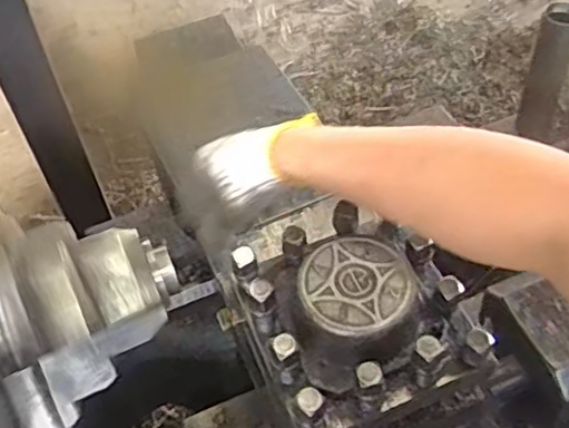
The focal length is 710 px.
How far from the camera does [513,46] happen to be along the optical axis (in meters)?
2.104

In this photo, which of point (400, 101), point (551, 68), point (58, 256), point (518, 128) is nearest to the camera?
point (58, 256)

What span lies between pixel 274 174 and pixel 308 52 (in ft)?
5.846

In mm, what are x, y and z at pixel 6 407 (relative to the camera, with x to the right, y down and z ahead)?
(-228, 158, 596)

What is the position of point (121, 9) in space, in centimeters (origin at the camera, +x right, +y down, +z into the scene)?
(-54.2, -68.2, 235.1)

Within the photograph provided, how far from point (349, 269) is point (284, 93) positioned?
0.383m

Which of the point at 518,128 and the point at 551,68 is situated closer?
the point at 551,68

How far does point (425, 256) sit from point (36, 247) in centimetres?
30.3

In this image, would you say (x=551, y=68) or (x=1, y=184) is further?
(x=1, y=184)

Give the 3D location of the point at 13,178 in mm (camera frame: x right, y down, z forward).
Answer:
(-751, -99, 1990)

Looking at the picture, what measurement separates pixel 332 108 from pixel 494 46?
0.543 m

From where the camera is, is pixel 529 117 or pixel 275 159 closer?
pixel 275 159

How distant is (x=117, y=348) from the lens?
23.56 inches

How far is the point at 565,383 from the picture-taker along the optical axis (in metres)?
0.570

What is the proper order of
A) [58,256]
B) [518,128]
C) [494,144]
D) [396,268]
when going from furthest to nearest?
[518,128], [58,256], [396,268], [494,144]

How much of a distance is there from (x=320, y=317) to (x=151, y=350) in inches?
16.92

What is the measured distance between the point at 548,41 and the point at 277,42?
5.159 ft

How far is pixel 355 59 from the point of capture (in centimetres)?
215.9

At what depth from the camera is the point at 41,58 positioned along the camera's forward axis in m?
1.031

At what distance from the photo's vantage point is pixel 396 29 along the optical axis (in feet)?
7.120

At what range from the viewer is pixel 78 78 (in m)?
2.454

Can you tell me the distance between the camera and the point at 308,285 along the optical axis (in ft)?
1.653

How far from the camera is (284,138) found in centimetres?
52.4
